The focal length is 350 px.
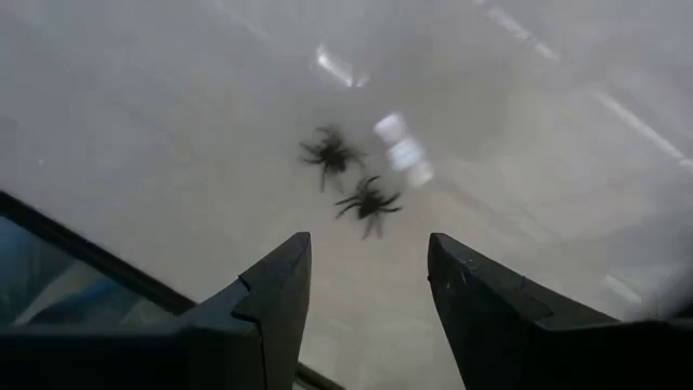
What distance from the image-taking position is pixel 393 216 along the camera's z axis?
18.0cm

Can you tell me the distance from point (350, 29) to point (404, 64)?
2.8 centimetres

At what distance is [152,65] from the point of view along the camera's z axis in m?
0.167

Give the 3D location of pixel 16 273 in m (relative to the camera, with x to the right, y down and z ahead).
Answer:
(-0.213, 0.052, 0.226)

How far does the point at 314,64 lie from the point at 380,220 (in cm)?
8.2

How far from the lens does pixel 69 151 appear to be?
189mm

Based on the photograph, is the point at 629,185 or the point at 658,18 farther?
the point at 629,185

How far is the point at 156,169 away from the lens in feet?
0.612

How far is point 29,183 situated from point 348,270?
0.188m

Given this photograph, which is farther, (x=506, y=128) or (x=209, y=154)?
(x=209, y=154)

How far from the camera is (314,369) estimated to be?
0.225 m

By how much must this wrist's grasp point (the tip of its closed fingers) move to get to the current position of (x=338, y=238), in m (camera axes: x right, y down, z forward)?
(-0.014, 0.006, 0.079)

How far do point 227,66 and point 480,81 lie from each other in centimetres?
11.4

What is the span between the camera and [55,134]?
0.611 ft

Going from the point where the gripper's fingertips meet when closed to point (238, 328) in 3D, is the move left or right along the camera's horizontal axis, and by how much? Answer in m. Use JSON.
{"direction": "left", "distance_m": 0.027}

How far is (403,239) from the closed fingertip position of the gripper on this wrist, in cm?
7.8

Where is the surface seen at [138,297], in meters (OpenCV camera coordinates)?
(-0.131, 0.066, 0.221)

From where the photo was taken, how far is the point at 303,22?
15.2 cm

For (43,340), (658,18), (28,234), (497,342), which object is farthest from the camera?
(28,234)

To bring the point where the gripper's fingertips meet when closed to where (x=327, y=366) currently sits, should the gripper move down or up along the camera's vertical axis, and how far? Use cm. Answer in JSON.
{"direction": "down", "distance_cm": 9.2}

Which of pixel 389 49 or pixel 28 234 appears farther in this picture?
pixel 28 234

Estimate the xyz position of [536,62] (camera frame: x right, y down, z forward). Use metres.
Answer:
(0.081, -0.055, 0.147)

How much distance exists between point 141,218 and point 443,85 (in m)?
0.176

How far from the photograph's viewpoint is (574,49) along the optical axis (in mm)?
144

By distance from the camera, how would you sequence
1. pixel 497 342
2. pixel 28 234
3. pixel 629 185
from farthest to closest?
1. pixel 28 234
2. pixel 629 185
3. pixel 497 342

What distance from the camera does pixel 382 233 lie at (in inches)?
7.26
